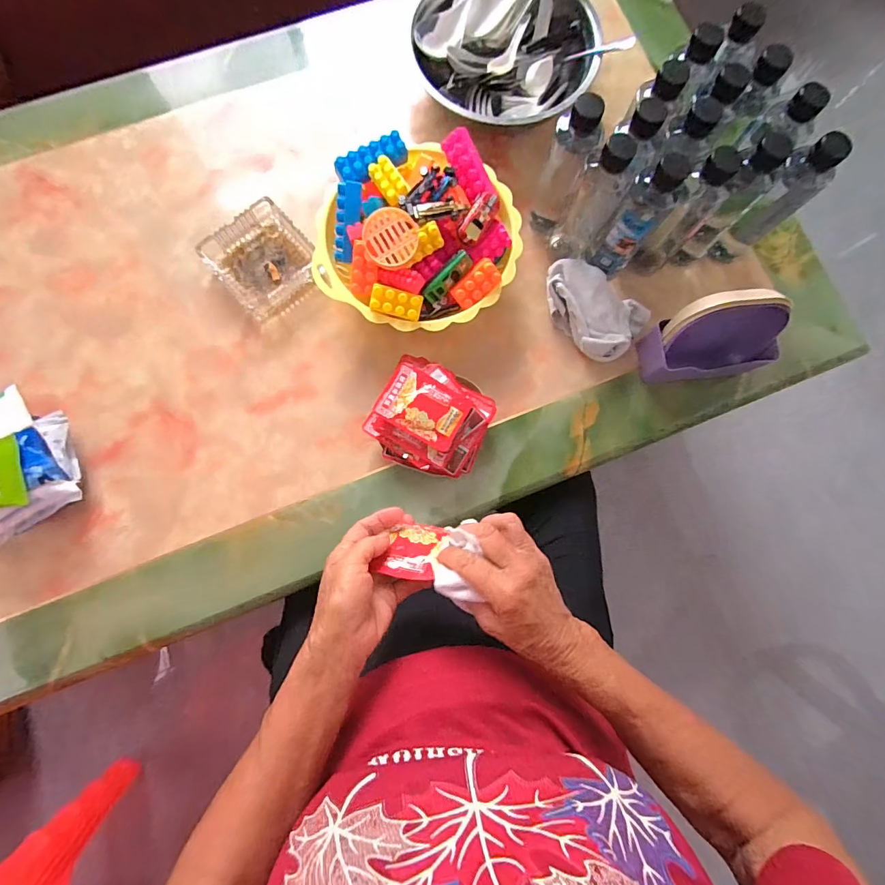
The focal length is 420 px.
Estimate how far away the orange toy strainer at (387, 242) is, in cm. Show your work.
Endpoints: (390, 206), (390, 269)
True size ~ 7.2 cm
Apparent size = 269 - 206 = 63 px
Distance = focal length * true size / apparent size = 420 * 7.2 / 63 = 48.0 cm
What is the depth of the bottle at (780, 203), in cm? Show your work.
Endpoints: (846, 134), (719, 261)
True size ~ 21.4 cm
Apparent size = sqrt((846 - 719)**2 + (261 - 134)**2) = 180 px
Distance = focal length * true size / apparent size = 420 * 21.4 / 180 = 49.9 cm
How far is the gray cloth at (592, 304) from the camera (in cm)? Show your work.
Endpoints: (547, 270), (633, 342)
True size ~ 14.7 cm
Apparent size = sqrt((633 - 547)**2 + (342 - 270)**2) = 112 px
Distance = focal length * true size / apparent size = 420 * 14.7 / 112 = 55.1 cm
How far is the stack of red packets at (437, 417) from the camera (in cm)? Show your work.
Endpoints: (380, 394), (480, 447)
True size ~ 14.0 cm
Apparent size = sqrt((480 - 380)**2 + (447 - 394)**2) = 113 px
Distance = focal length * true size / apparent size = 420 * 14.0 / 113 = 52.0 cm
